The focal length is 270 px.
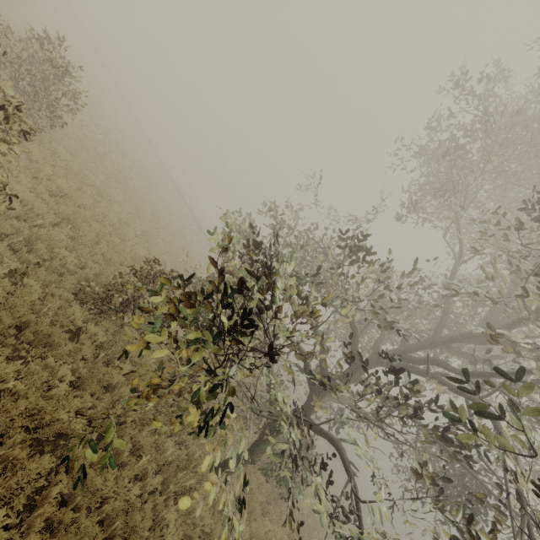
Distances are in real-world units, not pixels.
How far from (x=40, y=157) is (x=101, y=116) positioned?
15653 millimetres

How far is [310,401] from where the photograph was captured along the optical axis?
8602 mm

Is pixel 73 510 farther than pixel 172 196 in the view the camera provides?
No

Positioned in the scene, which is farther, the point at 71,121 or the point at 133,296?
the point at 71,121

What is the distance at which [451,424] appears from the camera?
4730 mm

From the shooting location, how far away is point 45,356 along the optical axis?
19.3 ft

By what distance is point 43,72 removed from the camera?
801 centimetres

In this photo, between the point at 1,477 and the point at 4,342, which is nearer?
the point at 1,477

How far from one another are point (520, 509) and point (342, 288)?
704 centimetres

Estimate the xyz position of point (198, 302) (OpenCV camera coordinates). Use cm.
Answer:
(-100, 45, 378)

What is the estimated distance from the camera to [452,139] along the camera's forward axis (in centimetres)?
888

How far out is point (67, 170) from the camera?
10.9m

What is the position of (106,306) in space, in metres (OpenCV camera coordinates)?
(-5.24, 1.18, 8.66)

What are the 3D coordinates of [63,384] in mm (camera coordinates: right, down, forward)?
(-4358, 2415, 5703)

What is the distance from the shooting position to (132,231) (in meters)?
13.1

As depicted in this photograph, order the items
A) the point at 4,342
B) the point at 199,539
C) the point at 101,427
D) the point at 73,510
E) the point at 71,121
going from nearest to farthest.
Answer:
the point at 73,510, the point at 4,342, the point at 101,427, the point at 199,539, the point at 71,121

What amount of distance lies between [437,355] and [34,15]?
32.5m

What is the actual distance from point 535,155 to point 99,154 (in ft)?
63.5

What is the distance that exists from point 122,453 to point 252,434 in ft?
28.9

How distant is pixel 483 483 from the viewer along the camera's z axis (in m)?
6.86

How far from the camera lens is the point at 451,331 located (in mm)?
11773

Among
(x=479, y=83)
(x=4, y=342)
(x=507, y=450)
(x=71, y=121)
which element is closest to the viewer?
(x=507, y=450)

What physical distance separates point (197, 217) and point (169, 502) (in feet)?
114
